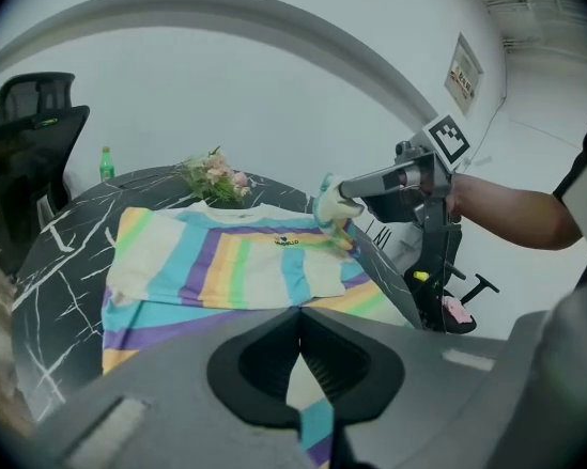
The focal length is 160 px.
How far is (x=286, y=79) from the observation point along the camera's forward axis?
0.60 meters

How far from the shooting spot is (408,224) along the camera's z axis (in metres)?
1.28

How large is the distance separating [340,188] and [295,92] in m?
0.78

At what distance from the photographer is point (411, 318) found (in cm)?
26.4

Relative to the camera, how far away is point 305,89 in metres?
0.64

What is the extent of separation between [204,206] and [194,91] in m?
0.73

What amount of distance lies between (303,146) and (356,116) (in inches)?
14.57

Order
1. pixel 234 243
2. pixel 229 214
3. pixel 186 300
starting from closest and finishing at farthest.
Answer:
pixel 186 300 → pixel 234 243 → pixel 229 214

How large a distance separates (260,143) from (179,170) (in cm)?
54.5

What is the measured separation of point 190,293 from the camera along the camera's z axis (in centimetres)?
16.1

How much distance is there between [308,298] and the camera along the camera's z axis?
0.723 ft

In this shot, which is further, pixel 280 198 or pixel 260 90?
pixel 260 90

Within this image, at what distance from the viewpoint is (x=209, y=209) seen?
30.0cm

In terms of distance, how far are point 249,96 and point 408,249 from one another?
5.859 feet

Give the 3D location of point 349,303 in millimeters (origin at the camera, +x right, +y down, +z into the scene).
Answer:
(90, 114, 246)

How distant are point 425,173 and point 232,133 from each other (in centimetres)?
83.8

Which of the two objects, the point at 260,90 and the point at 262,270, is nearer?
the point at 262,270

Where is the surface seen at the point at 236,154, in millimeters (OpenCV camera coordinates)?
(-300, -421, 772)

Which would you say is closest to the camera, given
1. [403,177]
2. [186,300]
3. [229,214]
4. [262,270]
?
[186,300]

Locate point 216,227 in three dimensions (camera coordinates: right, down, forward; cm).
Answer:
(-14.2, -1.3, 28.3)

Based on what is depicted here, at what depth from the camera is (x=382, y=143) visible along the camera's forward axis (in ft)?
2.93

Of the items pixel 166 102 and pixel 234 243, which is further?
pixel 166 102

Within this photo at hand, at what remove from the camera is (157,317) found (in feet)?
0.43
